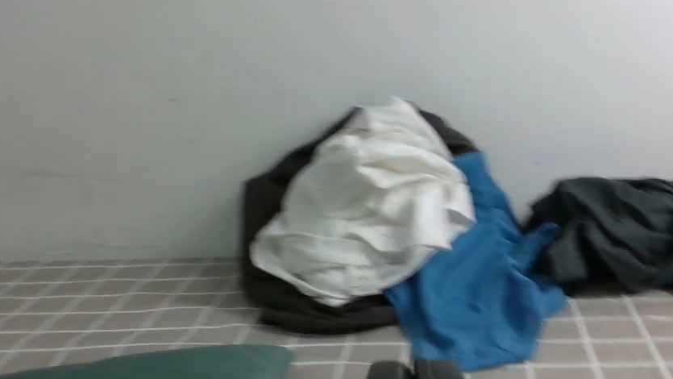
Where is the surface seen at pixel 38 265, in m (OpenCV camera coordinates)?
(-0.355, 0.092, 0.904)

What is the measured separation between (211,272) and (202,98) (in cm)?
19.2

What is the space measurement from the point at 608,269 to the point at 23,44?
25.97 inches

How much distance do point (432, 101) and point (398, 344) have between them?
278 millimetres

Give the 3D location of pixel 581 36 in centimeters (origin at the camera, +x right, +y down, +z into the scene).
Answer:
(24.0, -15.0, 71.0)

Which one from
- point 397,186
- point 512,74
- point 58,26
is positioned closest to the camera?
point 397,186

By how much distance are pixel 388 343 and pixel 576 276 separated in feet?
0.61

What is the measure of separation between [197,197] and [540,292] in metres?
0.41

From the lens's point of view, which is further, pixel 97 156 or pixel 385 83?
pixel 97 156

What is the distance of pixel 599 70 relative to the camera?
28.31 inches

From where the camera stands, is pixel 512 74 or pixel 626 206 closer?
pixel 626 206

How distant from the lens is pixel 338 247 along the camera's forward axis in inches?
25.41

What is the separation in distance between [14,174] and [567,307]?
648mm

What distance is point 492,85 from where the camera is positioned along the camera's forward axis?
29.37 inches

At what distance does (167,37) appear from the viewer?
802 mm

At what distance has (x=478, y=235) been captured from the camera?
0.67 meters

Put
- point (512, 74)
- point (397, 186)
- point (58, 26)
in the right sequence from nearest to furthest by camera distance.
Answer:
point (397, 186) → point (512, 74) → point (58, 26)

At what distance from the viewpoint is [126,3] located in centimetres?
79.9

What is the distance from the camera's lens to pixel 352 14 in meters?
0.75

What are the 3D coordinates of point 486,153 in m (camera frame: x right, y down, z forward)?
(0.160, -0.038, 0.772)

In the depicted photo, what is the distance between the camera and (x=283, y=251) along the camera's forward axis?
67.0 centimetres

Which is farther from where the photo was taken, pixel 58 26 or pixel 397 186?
pixel 58 26

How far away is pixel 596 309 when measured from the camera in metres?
0.64
